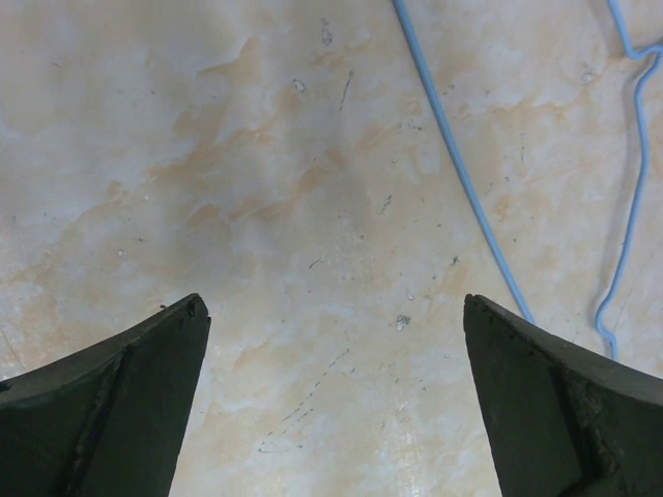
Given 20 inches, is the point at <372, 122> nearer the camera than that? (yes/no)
Yes.

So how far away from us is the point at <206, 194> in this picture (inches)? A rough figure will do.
About 7 inches.

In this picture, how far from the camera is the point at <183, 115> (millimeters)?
About 179 millimeters.

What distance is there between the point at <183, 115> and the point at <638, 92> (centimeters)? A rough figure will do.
About 26 centimeters.

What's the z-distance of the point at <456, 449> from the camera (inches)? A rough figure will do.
About 11 inches.

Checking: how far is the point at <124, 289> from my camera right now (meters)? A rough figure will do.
About 0.19 meters.

